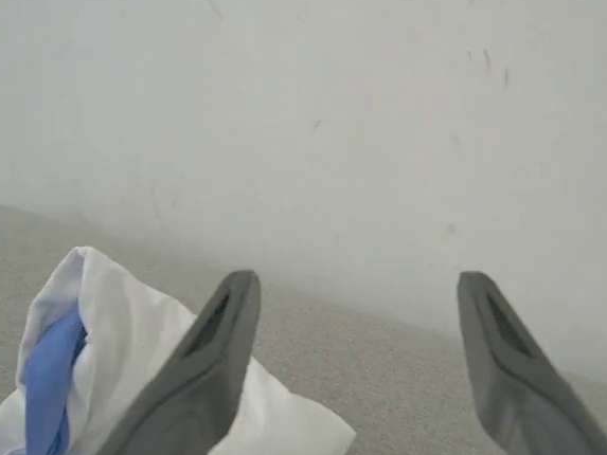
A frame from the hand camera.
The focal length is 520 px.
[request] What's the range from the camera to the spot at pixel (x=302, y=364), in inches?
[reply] 14.4
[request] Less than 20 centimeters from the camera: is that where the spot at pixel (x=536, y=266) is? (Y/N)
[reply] N
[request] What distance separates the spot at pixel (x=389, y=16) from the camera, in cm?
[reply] 44.2
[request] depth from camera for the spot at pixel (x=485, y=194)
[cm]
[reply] 46.4
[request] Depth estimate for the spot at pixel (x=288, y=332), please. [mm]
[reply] 399
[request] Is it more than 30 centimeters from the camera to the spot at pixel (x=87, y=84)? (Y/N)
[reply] Y
